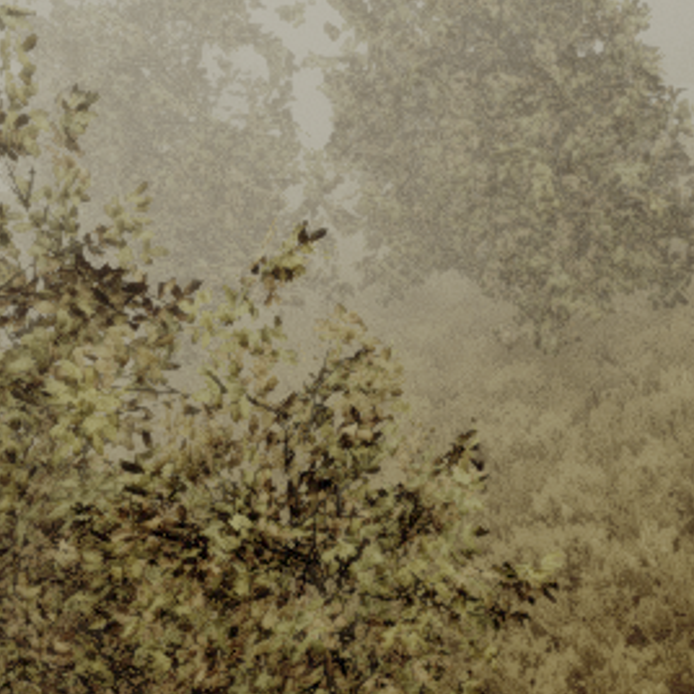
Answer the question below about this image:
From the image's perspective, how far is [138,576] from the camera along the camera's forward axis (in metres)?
2.79

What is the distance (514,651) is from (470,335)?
680cm

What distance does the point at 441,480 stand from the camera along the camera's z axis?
311 cm

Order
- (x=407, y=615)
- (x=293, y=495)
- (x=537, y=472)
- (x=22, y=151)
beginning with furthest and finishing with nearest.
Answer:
(x=537, y=472), (x=22, y=151), (x=407, y=615), (x=293, y=495)

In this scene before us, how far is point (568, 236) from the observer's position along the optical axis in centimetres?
922

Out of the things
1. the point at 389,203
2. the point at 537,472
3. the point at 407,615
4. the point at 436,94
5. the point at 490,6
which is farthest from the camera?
the point at 389,203

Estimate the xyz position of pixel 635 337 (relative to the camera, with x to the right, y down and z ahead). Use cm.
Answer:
(361, -13, 985)

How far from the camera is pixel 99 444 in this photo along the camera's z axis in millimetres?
2376

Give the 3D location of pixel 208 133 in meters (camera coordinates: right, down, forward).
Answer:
(-1.96, -3.23, 12.74)

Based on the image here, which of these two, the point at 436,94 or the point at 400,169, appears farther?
the point at 400,169

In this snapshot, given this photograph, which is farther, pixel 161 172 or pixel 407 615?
pixel 161 172

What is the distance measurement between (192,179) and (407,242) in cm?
319

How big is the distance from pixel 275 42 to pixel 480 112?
4405mm

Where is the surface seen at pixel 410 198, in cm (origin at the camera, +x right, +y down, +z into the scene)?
(99, -222, 1208)

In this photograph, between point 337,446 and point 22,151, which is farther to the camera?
point 22,151

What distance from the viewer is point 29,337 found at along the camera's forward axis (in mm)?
3391

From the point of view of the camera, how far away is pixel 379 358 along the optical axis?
10.3 ft

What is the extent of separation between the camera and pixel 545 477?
7.41 meters

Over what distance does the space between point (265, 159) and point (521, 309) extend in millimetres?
5285

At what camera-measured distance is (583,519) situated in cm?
693

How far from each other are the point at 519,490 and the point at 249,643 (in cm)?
525

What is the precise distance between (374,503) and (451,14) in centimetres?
690

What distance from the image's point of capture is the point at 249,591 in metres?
3.10
